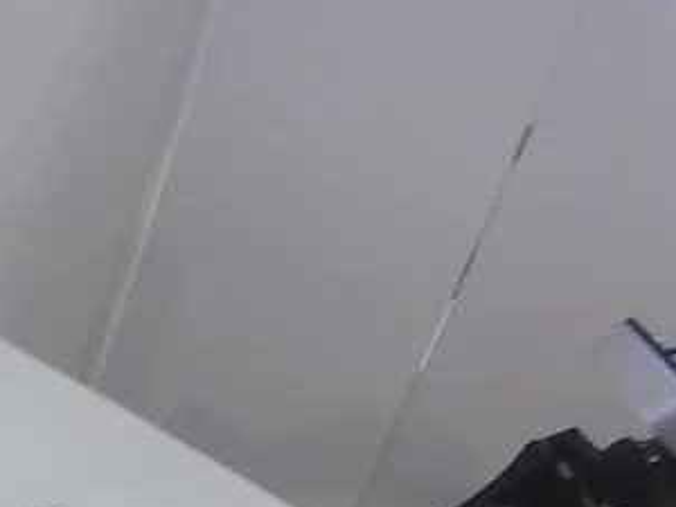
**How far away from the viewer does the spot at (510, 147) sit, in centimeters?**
Roughly 111.3 cm.

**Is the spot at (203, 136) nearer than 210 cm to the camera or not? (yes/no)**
yes

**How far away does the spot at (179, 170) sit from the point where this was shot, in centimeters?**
The spot at (179, 170) sits about 123.0 cm away.

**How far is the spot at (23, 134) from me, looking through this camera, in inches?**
38.2 in or so.

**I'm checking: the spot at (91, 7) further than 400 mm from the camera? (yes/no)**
yes

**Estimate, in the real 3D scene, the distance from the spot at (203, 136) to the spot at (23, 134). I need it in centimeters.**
roughly 27.5 cm

